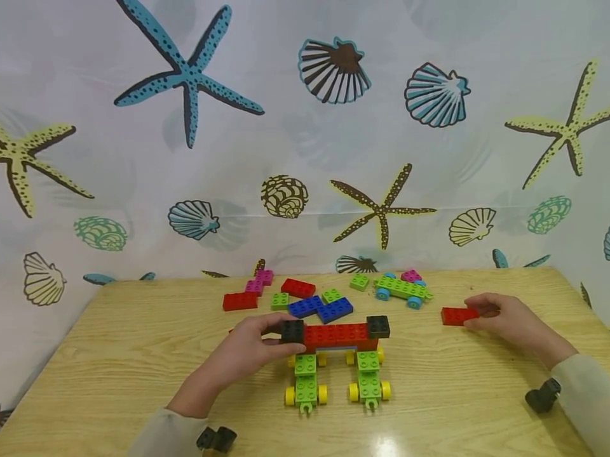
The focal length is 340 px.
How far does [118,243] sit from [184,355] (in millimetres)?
275

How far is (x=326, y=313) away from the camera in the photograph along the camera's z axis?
0.631 m

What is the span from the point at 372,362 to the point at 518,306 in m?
0.261

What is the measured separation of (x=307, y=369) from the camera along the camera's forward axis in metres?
0.507

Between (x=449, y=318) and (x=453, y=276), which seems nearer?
(x=449, y=318)

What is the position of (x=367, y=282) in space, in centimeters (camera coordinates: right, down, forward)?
(13.2, 12.5, 69.4)

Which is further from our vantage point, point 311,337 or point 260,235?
point 260,235

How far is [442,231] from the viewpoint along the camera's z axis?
25.59 inches

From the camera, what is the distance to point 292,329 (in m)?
0.502

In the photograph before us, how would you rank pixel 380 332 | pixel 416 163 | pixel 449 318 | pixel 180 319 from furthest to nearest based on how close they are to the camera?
pixel 180 319 > pixel 449 318 > pixel 416 163 > pixel 380 332

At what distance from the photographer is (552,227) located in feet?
2.085

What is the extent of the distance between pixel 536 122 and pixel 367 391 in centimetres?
52.9

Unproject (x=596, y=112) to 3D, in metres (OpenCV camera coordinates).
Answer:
(0.456, -0.201, 0.483)

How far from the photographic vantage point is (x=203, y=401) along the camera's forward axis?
42.8 centimetres

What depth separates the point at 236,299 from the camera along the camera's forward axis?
0.684 metres

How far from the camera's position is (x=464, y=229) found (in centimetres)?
64.4

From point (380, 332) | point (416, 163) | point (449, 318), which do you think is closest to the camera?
point (380, 332)

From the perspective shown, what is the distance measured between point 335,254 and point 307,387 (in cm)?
28.5

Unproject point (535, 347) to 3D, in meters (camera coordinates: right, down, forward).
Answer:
(0.339, 0.195, 0.465)

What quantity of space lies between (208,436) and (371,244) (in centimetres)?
42.8

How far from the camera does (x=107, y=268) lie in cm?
74.2

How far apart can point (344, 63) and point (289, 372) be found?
0.529 meters

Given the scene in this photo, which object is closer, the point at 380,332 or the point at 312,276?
the point at 380,332
